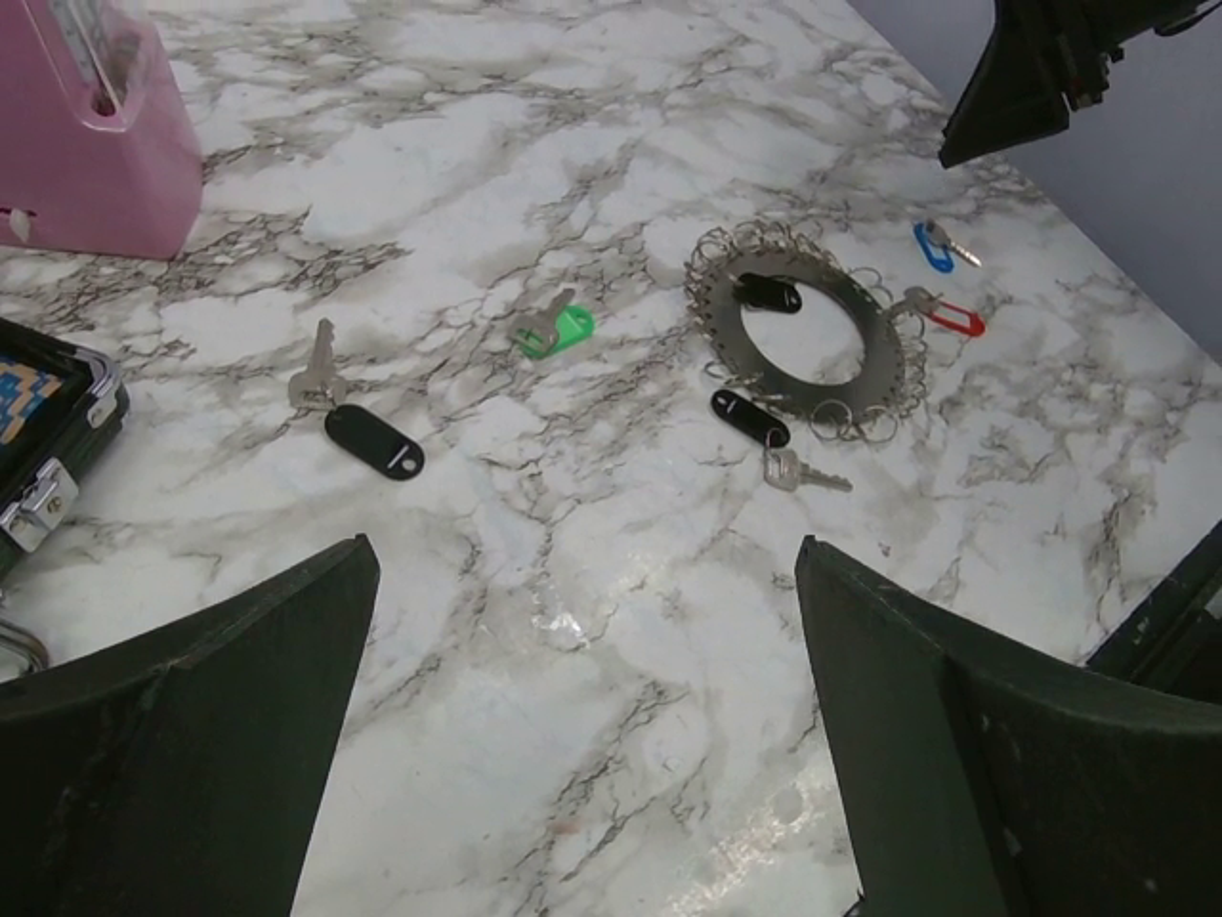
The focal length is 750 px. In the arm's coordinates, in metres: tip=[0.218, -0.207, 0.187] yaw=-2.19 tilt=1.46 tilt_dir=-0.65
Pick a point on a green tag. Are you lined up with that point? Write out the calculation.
Green tag: pixel (575, 325)
Where the gripper would land if lowered vertically: (471, 752)
Offset right in the picture ≈ 0.032 m
Offset up in the picture ≈ 0.223 m
Picture right, in the arm's axes = (cos(yaw), sin(yaw)) = (cos(-2.19), sin(-2.19)) = (-0.580, -0.814)
Picture up, in the arm's axes = (-sin(yaw), cos(yaw)) = (0.814, -0.580)
Move = offset right × picture right + offset up × picture up = 0.032 × (-0.580, -0.814) + 0.223 × (0.814, -0.580) = (0.163, -0.155) m
Target = tip + move = (0.218, -0.207) + (0.163, -0.155) = (0.381, -0.362) m
Length of the move = √(0.163² + (-0.155)²) = 0.225 m
Lined up (within 0.02 m)? 0.225 ≥ 0.02, so no
